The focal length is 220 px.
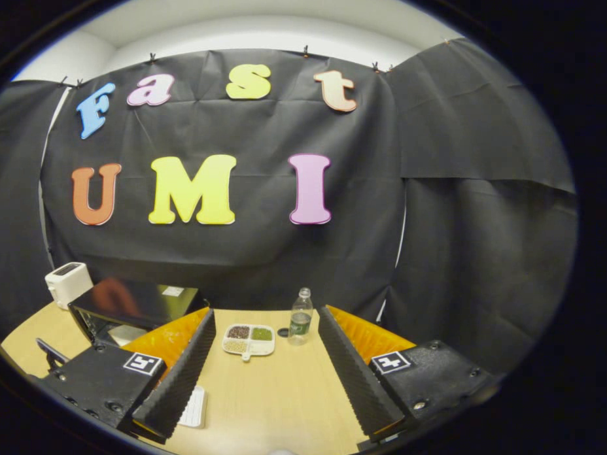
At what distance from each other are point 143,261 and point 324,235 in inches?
28.11

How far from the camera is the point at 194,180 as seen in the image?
2.197 feet

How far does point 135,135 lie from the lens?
56.0 cm

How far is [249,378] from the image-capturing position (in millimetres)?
376

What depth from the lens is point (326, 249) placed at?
80.4 cm

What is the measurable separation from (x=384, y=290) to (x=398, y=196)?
0.477m

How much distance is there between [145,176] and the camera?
0.603 metres

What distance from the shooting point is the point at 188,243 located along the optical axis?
0.682m

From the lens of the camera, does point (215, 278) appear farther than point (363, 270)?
No

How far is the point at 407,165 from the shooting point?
0.789 metres

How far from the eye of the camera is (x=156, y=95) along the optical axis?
1.803 feet

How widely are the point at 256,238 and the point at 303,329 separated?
39.3 centimetres

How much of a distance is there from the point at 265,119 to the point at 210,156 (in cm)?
27.4

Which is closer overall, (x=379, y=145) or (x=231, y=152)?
(x=231, y=152)

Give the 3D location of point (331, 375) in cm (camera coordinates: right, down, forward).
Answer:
(9.9, 42.4, 40.5)

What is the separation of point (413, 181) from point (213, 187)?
796mm

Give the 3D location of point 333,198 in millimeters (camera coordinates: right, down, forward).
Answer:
(118, -124, 787)

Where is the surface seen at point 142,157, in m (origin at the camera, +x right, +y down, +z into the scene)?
(-0.602, -0.316, 0.591)

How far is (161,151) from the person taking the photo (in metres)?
0.617

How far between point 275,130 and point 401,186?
0.584 meters

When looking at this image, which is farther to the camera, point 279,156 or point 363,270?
point 363,270
